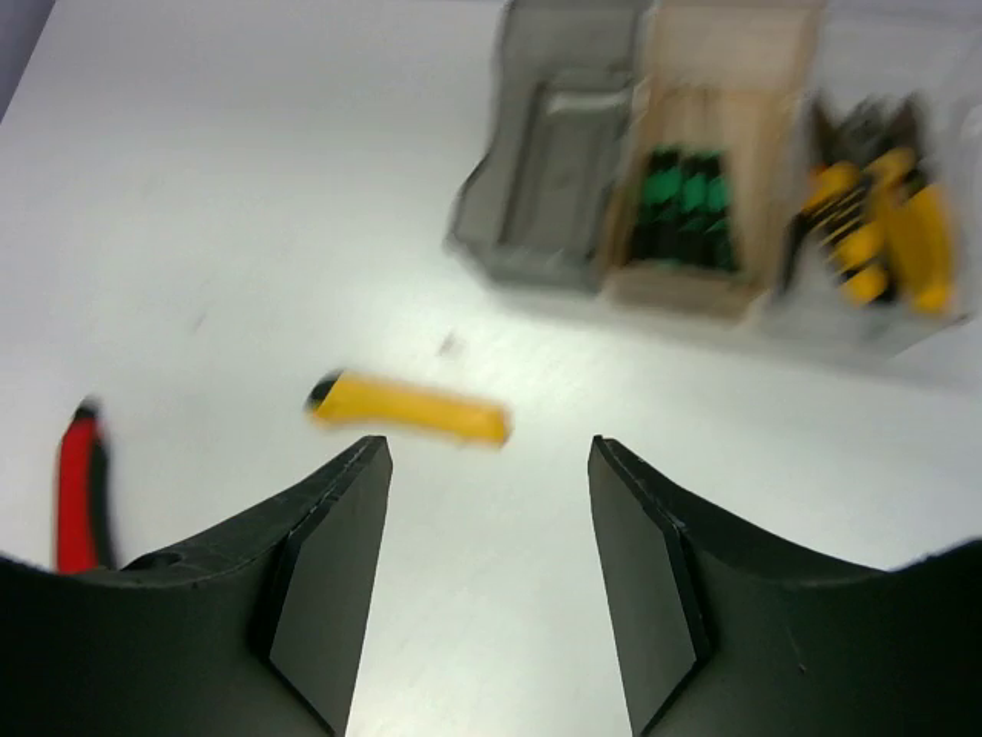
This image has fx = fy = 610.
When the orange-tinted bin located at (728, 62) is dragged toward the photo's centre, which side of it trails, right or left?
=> right
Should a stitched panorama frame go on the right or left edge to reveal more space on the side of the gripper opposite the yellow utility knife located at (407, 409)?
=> right
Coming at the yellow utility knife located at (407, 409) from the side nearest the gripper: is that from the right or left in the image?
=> right
